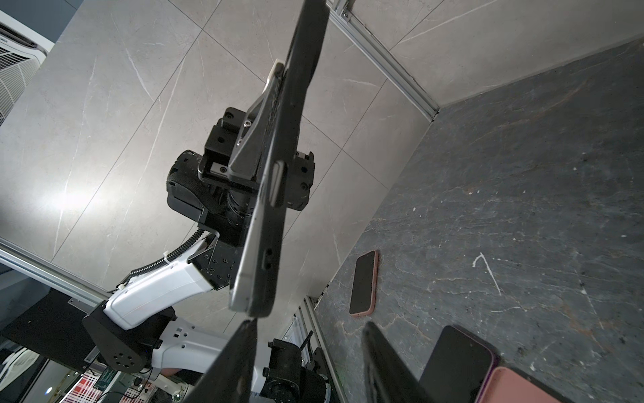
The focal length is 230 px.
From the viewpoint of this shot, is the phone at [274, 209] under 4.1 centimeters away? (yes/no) no
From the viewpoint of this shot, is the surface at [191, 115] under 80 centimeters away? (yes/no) yes
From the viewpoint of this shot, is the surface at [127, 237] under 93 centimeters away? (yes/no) yes
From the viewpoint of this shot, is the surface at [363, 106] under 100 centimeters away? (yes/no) yes
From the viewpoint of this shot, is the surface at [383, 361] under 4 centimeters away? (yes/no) no
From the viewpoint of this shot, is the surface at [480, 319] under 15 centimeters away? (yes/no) no
